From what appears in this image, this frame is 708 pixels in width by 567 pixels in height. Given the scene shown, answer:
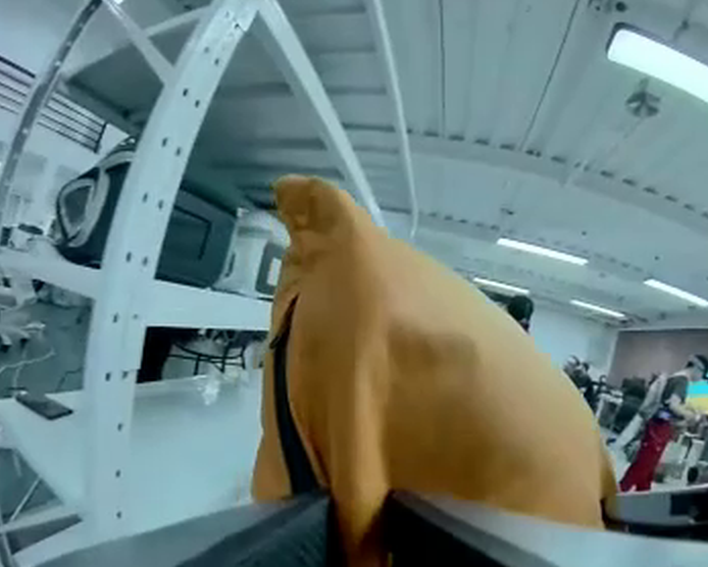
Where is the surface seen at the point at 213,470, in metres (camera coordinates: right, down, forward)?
(-0.319, 0.405, 0.567)

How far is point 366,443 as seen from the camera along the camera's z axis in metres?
0.091

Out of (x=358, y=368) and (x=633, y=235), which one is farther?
(x=633, y=235)

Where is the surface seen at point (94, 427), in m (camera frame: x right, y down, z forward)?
(-0.261, 0.132, 0.230)

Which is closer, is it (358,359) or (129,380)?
(358,359)

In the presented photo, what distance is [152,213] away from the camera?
0.279m

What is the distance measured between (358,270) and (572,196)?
3753 mm

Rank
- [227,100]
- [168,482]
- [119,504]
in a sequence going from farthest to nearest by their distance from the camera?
[227,100] > [168,482] > [119,504]

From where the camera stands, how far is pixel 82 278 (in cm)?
28.7

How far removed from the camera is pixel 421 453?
3.83 inches

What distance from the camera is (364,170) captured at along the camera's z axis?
173.3 centimetres

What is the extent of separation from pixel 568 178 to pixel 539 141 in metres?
0.411

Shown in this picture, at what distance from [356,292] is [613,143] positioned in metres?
3.016

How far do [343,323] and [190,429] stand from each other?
0.847 metres

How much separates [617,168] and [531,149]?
78.6 centimetres

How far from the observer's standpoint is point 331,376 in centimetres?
10.0

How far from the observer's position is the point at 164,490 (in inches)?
17.01

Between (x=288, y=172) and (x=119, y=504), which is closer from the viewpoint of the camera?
(x=119, y=504)

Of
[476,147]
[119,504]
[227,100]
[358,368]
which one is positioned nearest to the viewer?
[358,368]

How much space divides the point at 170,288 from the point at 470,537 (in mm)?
359

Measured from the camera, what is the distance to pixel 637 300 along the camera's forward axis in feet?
12.713

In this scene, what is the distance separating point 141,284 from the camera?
279 mm

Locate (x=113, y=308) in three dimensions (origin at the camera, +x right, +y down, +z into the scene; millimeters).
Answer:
(-228, 16, 250)
